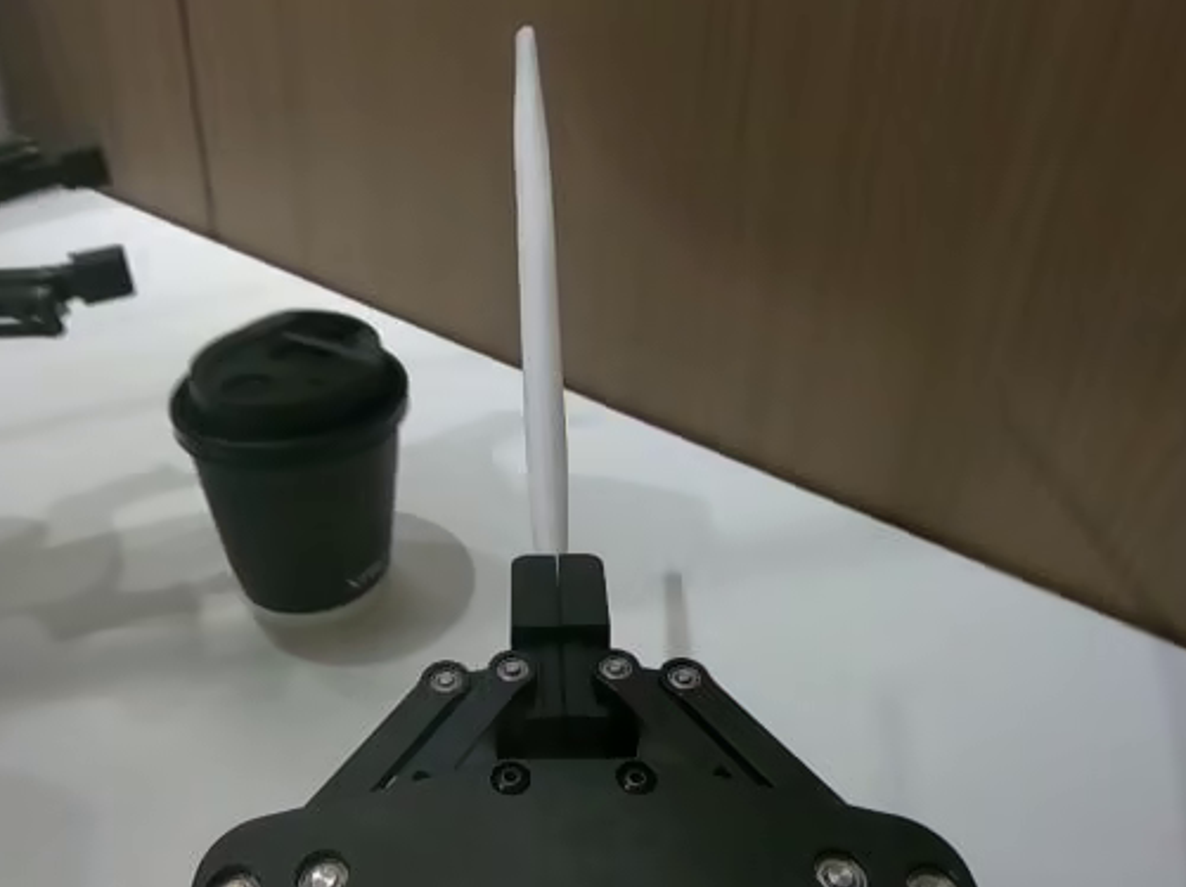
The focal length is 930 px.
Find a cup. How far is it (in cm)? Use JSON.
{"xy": [299, 481], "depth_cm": 31.8}
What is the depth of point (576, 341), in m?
0.525
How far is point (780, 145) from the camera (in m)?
0.399
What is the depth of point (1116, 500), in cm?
35.9
